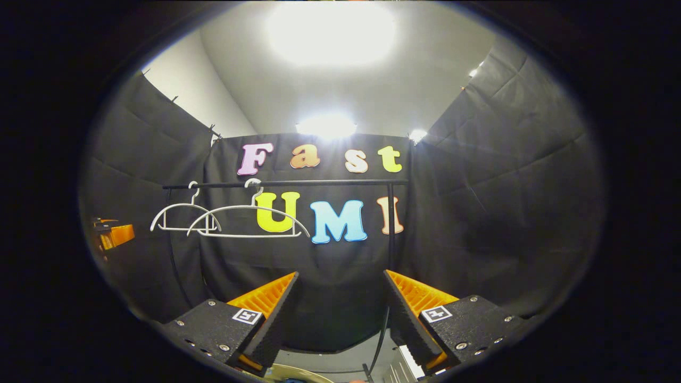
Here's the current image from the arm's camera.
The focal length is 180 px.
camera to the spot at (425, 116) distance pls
2.349 metres.
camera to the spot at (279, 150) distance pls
1.223 metres.
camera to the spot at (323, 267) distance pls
0.940 metres.
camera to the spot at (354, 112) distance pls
2.480 metres.
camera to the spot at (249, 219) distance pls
0.935 metres.
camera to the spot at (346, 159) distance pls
1.236 metres.
